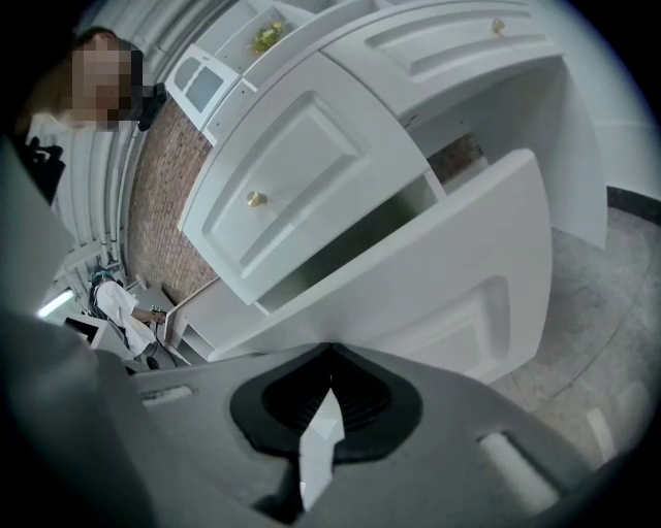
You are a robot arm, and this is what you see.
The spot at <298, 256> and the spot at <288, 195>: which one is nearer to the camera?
the spot at <288, 195>
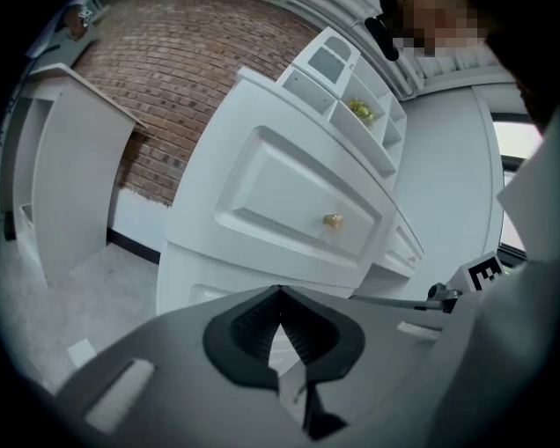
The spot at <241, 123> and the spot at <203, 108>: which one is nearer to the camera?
the spot at <241, 123>
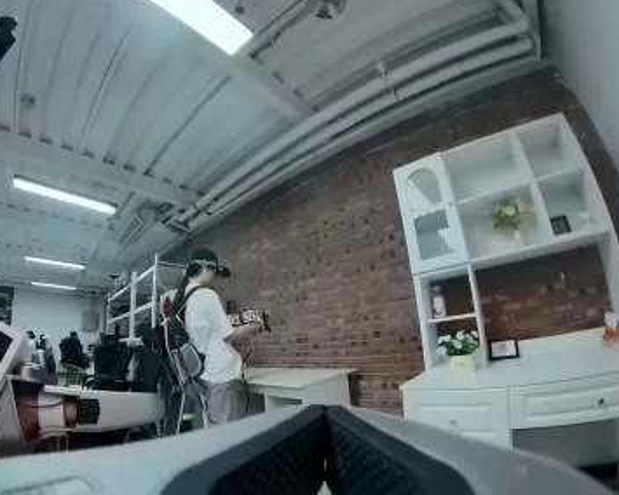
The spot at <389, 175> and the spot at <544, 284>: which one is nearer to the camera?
the spot at <544, 284>
